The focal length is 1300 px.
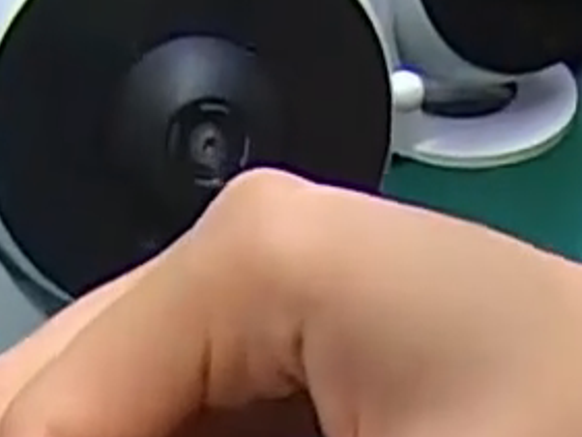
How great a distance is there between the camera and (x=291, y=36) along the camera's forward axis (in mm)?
301

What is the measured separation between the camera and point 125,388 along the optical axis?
15.5 centimetres

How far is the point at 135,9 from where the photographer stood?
28.5cm

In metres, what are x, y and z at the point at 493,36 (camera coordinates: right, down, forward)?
(0.070, -0.063, 0.446)

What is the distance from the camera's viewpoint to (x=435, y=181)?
42.1 cm

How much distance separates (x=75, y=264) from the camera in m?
0.307

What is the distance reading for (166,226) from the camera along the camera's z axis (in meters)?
0.305

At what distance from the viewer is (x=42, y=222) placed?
30.2cm

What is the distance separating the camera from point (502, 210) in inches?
16.60

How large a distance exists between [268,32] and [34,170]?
6.2 cm

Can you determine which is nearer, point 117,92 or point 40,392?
point 40,392

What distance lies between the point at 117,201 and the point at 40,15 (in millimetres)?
47

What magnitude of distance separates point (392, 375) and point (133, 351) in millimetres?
31

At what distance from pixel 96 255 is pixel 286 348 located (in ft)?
0.520

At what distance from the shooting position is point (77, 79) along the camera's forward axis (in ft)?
0.957

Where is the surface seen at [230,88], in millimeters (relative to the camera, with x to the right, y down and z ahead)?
(-14, -30, 302)

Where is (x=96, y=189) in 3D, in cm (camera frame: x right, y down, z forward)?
(-4.5, -0.7, 30.1)

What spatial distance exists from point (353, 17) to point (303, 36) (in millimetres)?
13
